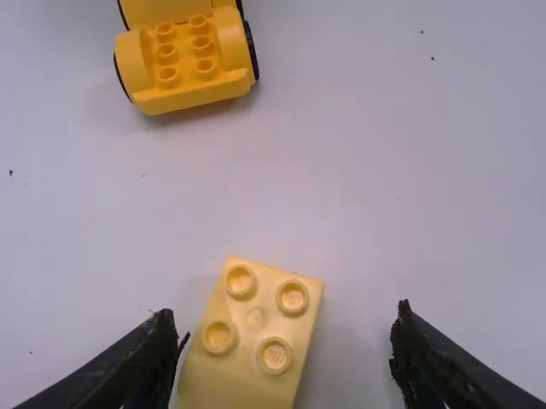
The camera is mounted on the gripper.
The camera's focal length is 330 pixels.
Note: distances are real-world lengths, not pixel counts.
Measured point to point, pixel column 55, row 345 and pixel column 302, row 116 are 13.3 cm apart.
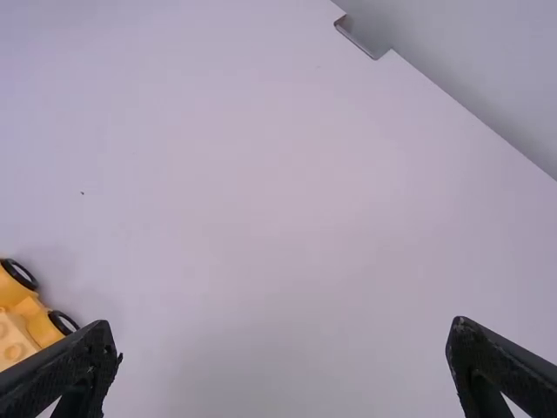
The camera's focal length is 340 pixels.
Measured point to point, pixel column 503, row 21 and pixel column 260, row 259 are 31.1 cm apart.
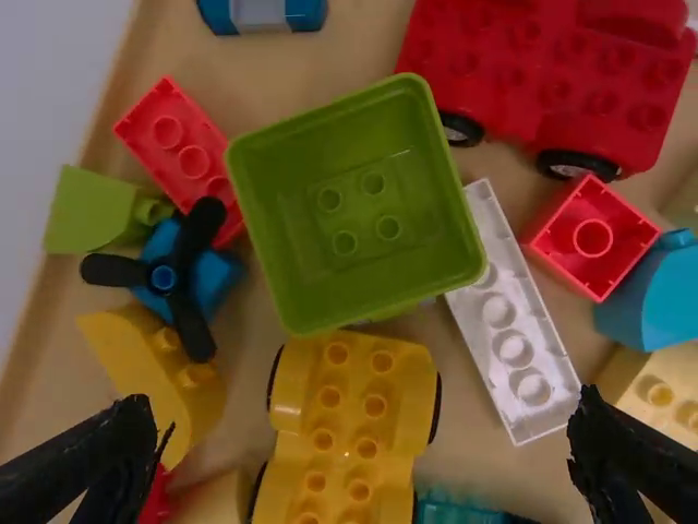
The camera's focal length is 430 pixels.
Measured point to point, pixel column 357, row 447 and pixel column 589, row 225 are 11.4 cm apart.
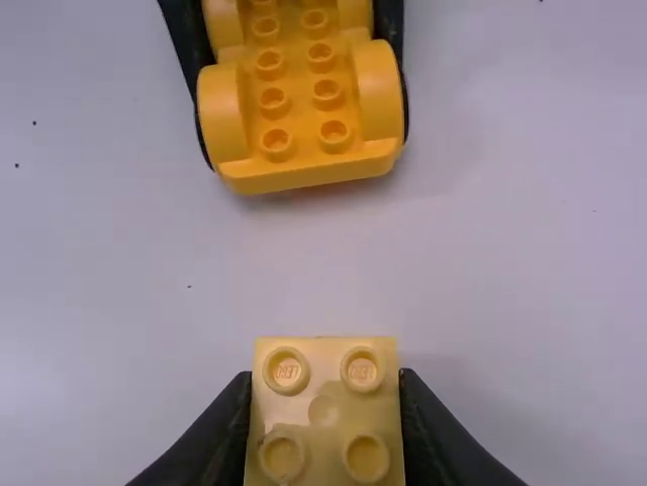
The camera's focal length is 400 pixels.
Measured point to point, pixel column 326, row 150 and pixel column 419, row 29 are 8.3 cm apart.
